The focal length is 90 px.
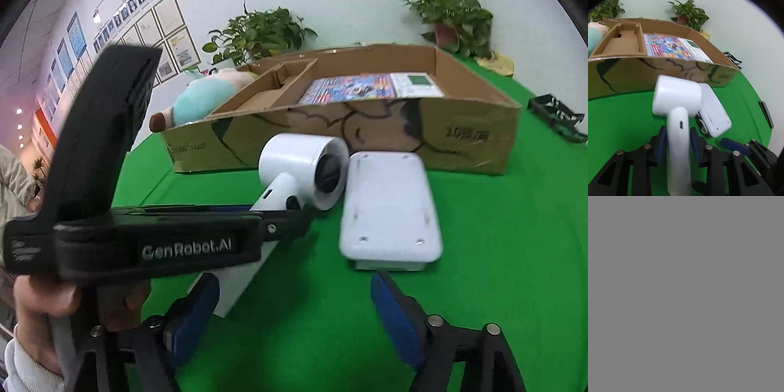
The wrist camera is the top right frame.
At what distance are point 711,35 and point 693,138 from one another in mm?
1056

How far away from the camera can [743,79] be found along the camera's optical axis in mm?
511

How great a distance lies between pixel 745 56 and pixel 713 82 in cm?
59.4

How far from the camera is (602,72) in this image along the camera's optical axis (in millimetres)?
77

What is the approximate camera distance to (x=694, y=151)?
0.077m

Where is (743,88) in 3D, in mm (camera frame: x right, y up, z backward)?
(293, 54, -413)

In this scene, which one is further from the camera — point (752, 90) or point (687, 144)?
point (752, 90)

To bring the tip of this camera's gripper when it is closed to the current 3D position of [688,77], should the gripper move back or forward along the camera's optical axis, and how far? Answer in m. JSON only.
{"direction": "forward", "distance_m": 0.035}

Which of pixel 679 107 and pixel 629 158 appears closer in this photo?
pixel 629 158

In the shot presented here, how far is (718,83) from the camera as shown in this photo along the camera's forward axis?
8.93 inches

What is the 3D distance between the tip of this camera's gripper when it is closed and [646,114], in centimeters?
5.4

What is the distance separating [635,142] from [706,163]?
0.307 feet

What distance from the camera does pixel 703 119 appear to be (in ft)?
0.468

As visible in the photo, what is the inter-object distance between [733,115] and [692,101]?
0.182m

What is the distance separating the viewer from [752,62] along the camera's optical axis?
521mm

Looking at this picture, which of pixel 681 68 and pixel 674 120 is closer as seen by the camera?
pixel 674 120

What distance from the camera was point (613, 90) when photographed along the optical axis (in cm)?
11.2

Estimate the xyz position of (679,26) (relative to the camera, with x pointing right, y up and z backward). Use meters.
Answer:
(-0.021, 0.366, -0.373)

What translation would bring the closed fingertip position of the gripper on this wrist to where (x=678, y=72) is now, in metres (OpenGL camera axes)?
(0.001, 0.085, -0.016)

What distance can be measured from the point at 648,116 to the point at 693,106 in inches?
2.75

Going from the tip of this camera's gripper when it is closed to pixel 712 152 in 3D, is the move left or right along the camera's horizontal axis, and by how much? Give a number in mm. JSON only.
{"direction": "right", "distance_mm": 35}

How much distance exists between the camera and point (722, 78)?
0.715 feet

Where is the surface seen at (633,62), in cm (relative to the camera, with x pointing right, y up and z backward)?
(-6.0, 4.4, -9.4)

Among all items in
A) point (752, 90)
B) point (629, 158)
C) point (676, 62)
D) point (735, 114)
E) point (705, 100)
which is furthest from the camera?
point (752, 90)

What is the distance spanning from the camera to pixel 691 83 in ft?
0.399

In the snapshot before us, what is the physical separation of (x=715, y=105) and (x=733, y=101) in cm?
15.6

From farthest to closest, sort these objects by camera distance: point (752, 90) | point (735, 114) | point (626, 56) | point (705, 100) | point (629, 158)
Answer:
point (752, 90) > point (735, 114) > point (705, 100) > point (626, 56) > point (629, 158)
